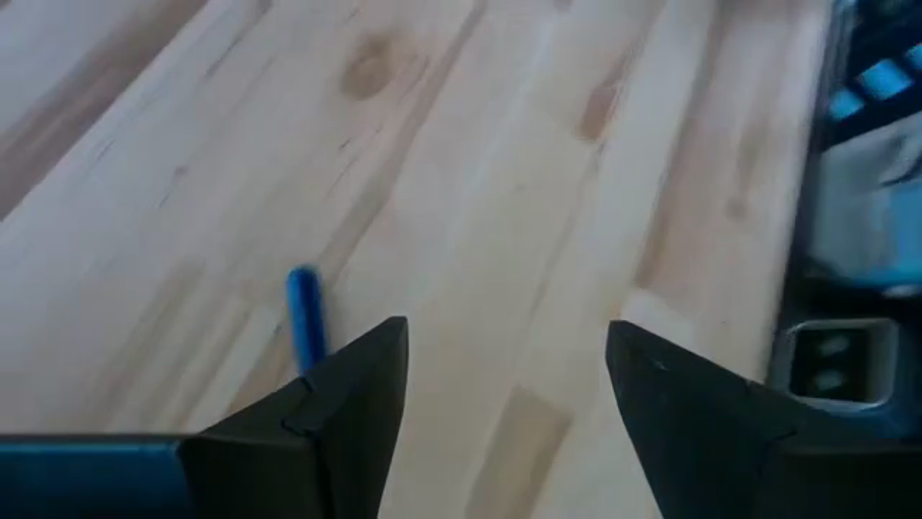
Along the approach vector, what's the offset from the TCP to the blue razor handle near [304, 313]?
Roughly 5.5 centimetres.

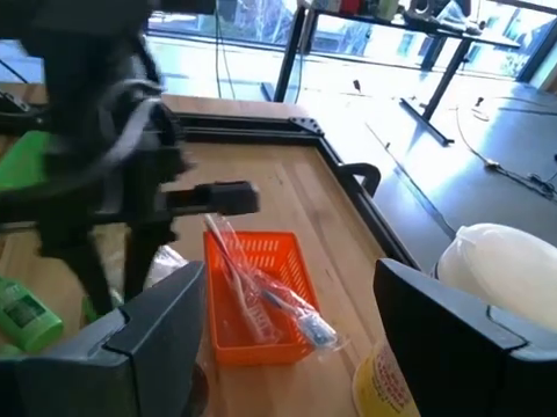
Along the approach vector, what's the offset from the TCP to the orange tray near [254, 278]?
Roughly 26.9 centimetres.

